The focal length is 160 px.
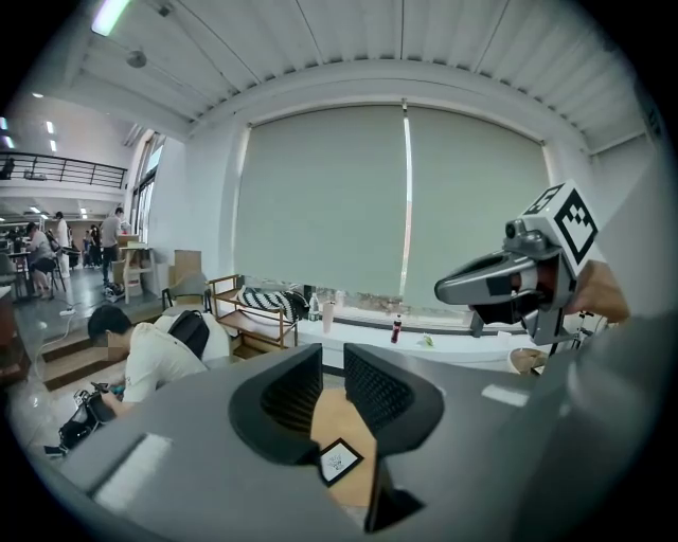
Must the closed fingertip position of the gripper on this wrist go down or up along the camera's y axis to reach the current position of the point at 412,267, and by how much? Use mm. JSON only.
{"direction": "up", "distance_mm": 62}

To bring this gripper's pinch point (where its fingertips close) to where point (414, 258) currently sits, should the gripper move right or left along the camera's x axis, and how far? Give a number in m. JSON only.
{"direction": "right", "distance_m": 0.637}

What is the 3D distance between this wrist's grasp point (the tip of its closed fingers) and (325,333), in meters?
1.291

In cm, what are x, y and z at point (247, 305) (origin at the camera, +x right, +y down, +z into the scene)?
(-60.9, 25.6, 100.3)

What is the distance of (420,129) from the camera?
1079mm

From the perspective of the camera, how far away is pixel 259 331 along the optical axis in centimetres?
111.3

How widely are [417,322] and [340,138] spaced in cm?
191.4

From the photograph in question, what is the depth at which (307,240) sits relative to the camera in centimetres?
141.4

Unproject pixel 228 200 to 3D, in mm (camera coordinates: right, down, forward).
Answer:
(-1151, -726, 1445)

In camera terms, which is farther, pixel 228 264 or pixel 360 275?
pixel 228 264

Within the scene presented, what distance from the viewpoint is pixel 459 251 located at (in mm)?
1136

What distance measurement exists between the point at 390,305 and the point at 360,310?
0.307m

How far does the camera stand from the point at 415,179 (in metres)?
1.155

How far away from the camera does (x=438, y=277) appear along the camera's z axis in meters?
1.198

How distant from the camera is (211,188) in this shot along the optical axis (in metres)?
1.393

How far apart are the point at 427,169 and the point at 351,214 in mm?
774

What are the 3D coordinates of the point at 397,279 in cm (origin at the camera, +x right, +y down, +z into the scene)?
(51.4, 9.8, 127.7)

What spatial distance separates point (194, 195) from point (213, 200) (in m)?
0.446

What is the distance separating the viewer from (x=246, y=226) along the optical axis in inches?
61.18

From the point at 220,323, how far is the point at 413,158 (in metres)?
2.169

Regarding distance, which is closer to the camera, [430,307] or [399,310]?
[430,307]

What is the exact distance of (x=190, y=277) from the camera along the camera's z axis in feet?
4.712

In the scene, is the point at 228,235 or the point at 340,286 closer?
the point at 340,286

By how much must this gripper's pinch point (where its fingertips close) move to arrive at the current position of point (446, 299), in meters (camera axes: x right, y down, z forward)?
(0.115, -0.019, 0.046)

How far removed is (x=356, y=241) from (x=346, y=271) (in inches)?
10.45
